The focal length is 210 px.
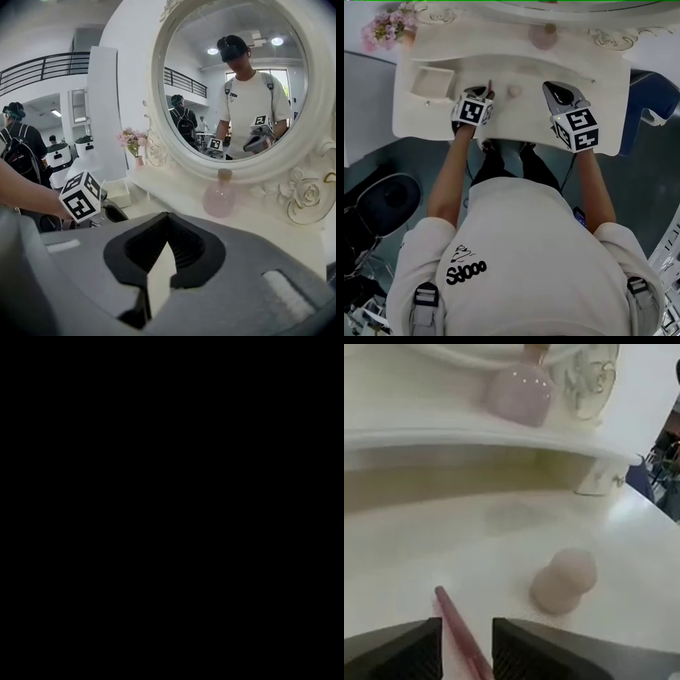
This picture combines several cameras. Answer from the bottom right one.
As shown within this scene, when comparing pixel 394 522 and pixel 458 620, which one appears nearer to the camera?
pixel 458 620

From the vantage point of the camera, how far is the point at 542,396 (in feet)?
0.78

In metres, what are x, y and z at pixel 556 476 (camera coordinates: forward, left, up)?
(0.374, -0.080, 0.065)

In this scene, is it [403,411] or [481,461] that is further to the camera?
[481,461]

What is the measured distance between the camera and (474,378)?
0.761ft

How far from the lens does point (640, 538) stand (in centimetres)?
32.8

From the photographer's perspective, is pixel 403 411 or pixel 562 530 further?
pixel 562 530

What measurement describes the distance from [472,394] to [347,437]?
18.8 centimetres

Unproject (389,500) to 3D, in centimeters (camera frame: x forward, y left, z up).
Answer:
(18.6, 12.3, 1.3)

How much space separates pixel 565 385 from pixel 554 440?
0.18 meters

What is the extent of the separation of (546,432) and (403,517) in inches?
7.61

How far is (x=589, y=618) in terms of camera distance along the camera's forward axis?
16.4 centimetres

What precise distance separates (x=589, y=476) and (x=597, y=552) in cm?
14.5

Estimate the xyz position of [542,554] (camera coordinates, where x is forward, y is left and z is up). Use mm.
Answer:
(207, -31, -43)

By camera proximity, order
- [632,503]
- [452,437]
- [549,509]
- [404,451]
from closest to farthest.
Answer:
[452,437], [404,451], [549,509], [632,503]

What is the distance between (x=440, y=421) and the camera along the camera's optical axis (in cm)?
16.0

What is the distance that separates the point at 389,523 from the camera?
163 mm

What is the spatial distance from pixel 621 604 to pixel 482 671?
0.517 ft

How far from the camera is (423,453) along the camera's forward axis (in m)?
0.25

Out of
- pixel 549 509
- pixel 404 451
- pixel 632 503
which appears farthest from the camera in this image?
pixel 632 503

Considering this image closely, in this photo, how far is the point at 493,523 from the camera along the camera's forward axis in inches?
8.59

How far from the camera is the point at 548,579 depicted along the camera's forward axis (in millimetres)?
154

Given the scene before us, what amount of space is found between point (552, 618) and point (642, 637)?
102 millimetres
